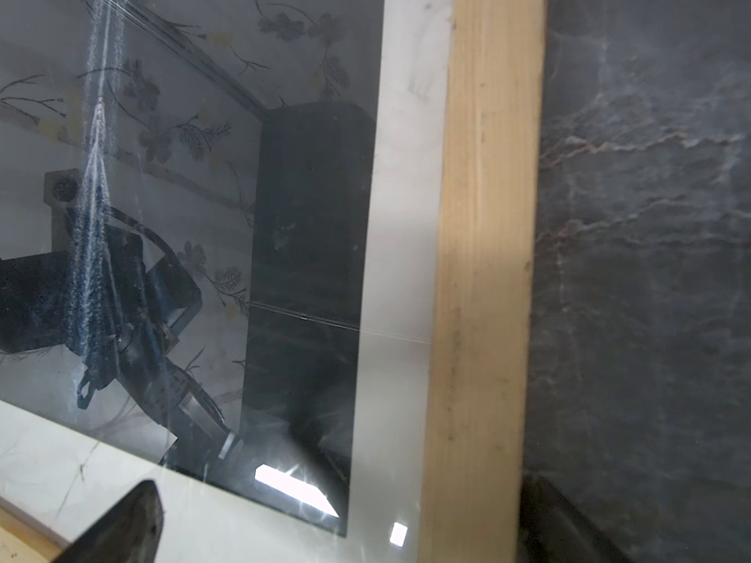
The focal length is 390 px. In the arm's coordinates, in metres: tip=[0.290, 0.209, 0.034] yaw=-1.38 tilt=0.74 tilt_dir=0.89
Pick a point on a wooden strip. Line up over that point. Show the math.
Wooden strip: at (495, 65)
Going straight down, the gripper lands at: (374, 469)
Offset right in the picture ≈ 0.038 m
Offset up in the picture ≈ 0.098 m
Picture right, in the arm's axes = (cos(yaw), sin(yaw)) = (cos(-1.38), sin(-1.38)) = (0.190, -0.982)
Picture up, in the arm's axes = (-sin(yaw), cos(yaw)) = (0.982, 0.190)
Move = offset right × picture right + offset up × picture up = 0.038 × (0.190, -0.982) + 0.098 × (0.982, 0.190) = (0.103, -0.019) m
Target = tip + move = (0.290, 0.209) + (0.103, -0.019) = (0.393, 0.190) m
Distance to move = √(0.103² + (-0.019)²) = 0.105 m
Lined up before moving (within 0.02 m)? 0.105 ≥ 0.02, so no
